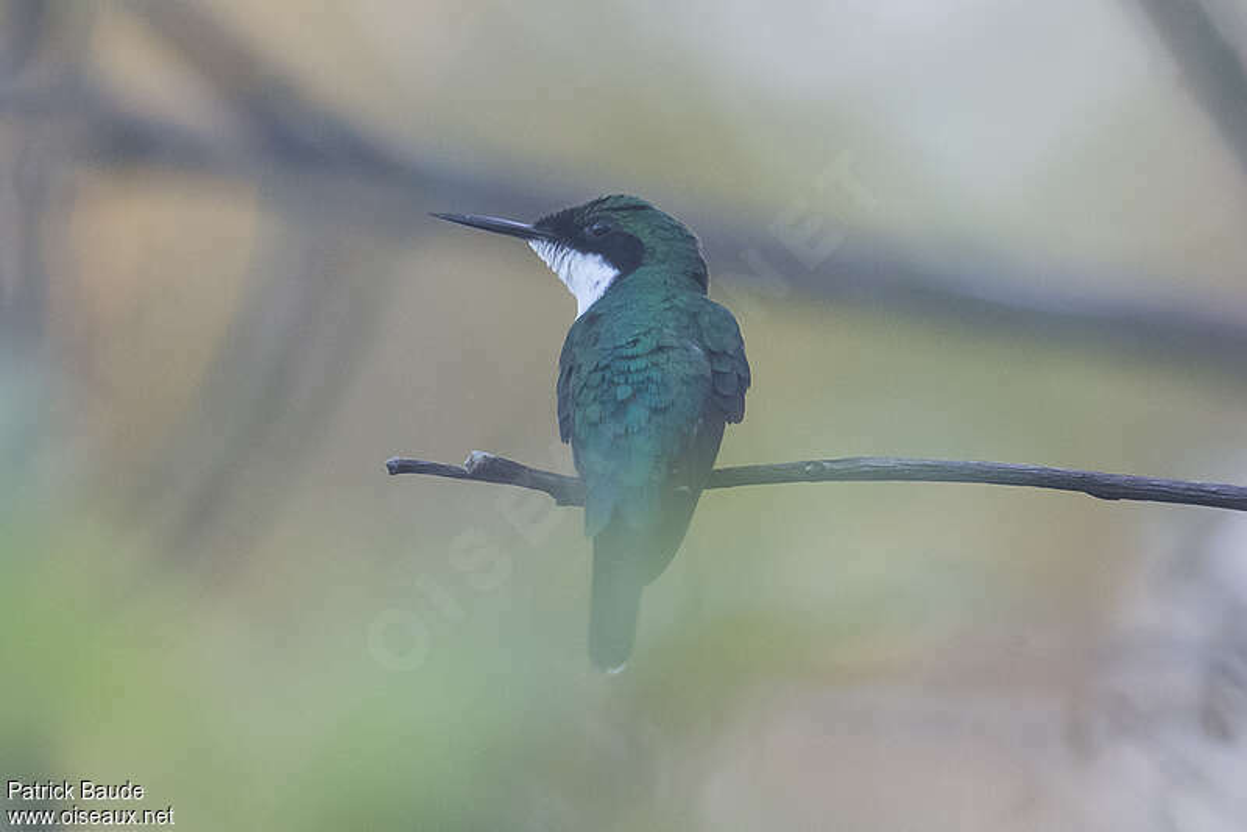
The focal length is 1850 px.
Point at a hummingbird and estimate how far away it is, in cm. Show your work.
Position in the image: (635, 391)
Opposite edges: (625, 195), (625, 662)
Size in the image = 662 − 195 = 467 px
True size ≈ 7.8 cm
Depth = focal length × true size ÷ size in the image = 1850 × 7.8 ÷ 467 = 30.9 cm
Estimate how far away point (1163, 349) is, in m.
0.320
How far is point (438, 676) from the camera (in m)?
0.279
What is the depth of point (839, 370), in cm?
36.2
